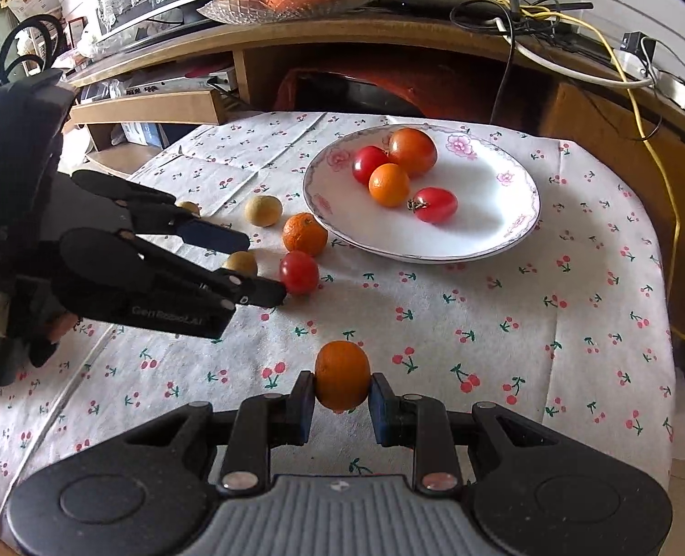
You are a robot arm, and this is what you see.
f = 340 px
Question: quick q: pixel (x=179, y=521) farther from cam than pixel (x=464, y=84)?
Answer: no

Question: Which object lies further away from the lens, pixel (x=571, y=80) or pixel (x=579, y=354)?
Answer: pixel (x=571, y=80)

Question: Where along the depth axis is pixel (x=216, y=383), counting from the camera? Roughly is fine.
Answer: 0.19 metres

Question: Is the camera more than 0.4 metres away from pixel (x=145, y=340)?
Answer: no

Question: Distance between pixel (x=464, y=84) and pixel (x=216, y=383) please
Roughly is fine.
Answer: 0.47 metres

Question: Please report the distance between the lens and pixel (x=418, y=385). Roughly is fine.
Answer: 0.18 metres

